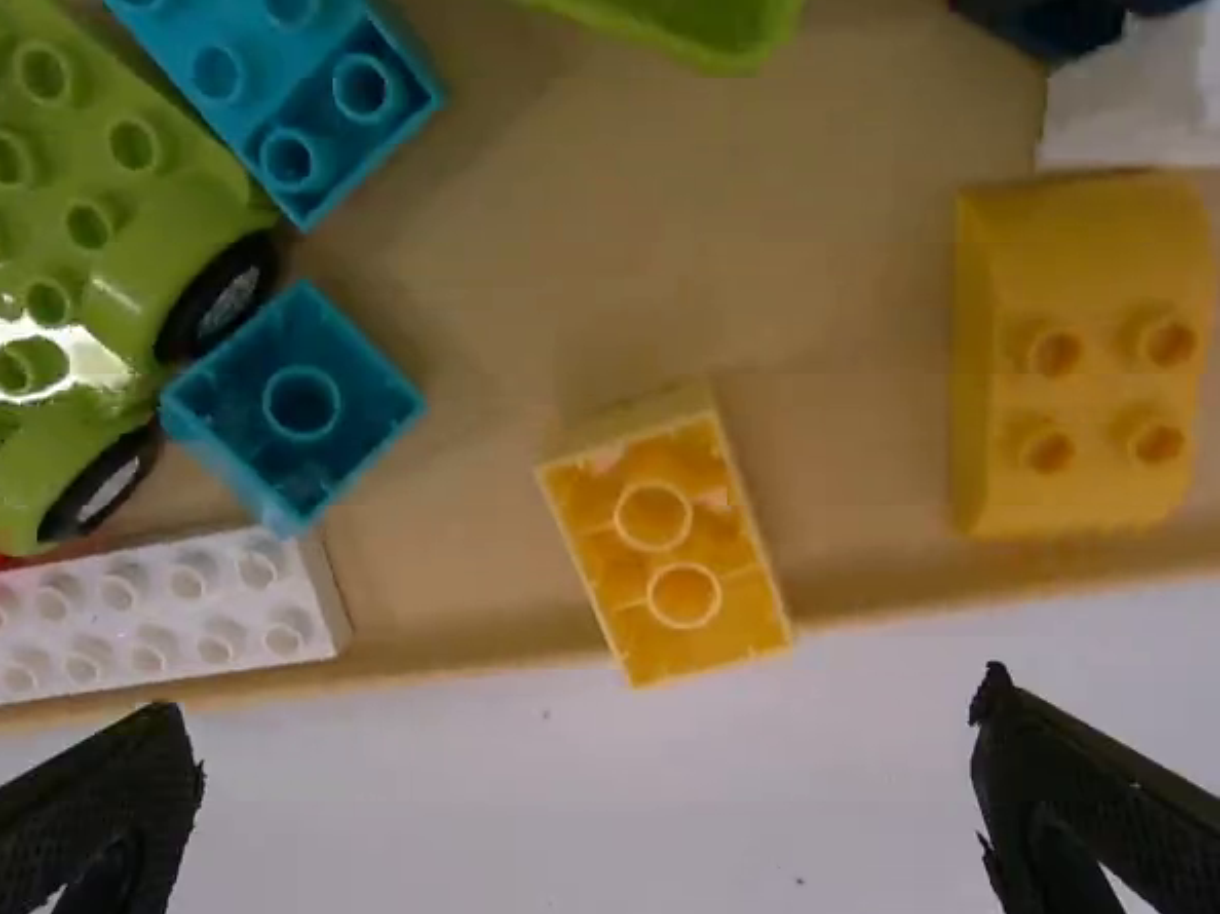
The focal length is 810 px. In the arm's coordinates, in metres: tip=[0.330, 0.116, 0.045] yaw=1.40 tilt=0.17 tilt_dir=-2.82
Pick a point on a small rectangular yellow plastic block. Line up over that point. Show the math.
Small rectangular yellow plastic block: at (666, 547)
Spot straight below the gripper: (606, 557)
Gap right in the image ≈ 0.011 m
Gap up in the image ≈ 0.003 m
Image right, in the arm's axes = (cos(yaw), sin(yaw)) = (cos(1.40), sin(1.40)) = (0.170, 0.985)
Image up, in the arm's axes = (-sin(yaw), cos(yaw)) = (-0.985, 0.170)
Move = gap right × image right + gap up × image up = 0.011 × (0.170, 0.985) + 0.003 × (-0.985, 0.170) = (-0.001, 0.011) m
Target = tip + move = (0.330, 0.116) + (-0.001, 0.011) = (0.329, 0.127) m
Length of the move = √((-0.001)² + 0.011²) = 0.011 m
Lined up to begin with (within 0.02 m)? 0.011 < 0.02, so yes
